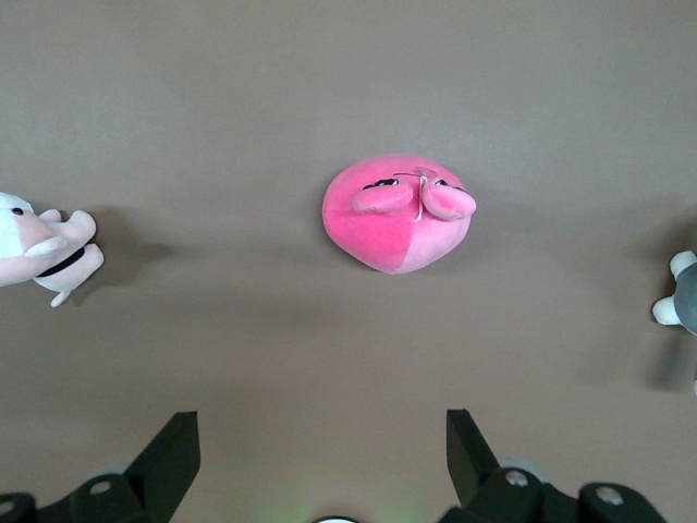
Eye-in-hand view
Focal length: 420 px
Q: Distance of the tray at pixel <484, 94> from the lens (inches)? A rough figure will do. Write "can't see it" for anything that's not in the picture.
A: can't see it
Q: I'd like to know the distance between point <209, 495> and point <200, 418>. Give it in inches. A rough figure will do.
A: 6 inches.
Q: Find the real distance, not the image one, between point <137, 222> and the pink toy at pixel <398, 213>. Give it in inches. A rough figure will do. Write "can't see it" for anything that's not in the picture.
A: 16 inches.
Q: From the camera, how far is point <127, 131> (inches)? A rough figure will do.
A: 24 inches.
